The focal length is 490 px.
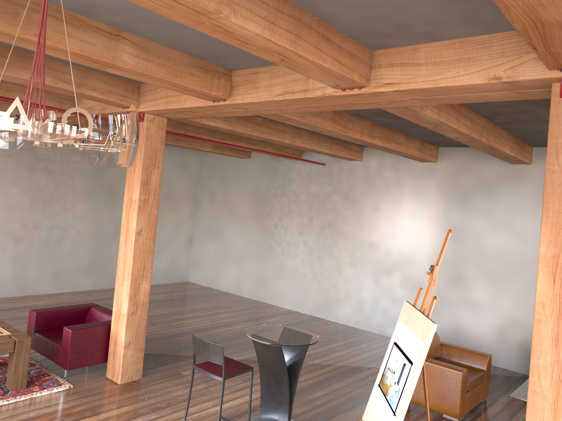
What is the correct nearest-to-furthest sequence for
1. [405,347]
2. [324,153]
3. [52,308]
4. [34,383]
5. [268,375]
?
[405,347] → [268,375] → [34,383] → [52,308] → [324,153]

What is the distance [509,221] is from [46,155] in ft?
23.0

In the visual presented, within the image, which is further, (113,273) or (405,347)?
(113,273)

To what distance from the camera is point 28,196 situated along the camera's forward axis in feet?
29.9

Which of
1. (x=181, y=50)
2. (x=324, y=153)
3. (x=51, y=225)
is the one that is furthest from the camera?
(x=51, y=225)

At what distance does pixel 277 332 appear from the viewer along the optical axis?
4845 millimetres

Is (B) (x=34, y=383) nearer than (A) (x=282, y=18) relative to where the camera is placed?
No

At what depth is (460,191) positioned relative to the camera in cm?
802

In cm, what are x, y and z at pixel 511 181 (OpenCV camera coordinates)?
(357, -10, 752)

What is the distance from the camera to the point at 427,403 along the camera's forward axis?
3327 mm

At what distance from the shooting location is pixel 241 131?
6722 millimetres

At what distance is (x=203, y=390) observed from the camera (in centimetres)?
554

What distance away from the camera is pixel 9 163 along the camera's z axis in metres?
8.81

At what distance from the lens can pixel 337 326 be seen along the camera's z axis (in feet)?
29.5

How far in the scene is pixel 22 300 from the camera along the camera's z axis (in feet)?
28.9

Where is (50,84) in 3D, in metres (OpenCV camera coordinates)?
(-0.75, -0.34, 1.59)

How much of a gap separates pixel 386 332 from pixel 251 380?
489 centimetres

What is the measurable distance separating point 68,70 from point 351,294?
6390 millimetres

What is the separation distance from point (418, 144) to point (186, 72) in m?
4.65

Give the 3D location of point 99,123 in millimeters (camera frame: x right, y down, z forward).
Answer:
(-635, -227, 1696)

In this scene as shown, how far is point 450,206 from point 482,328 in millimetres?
1991

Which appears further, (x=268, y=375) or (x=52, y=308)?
(x=52, y=308)

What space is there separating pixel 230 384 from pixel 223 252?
5795 millimetres
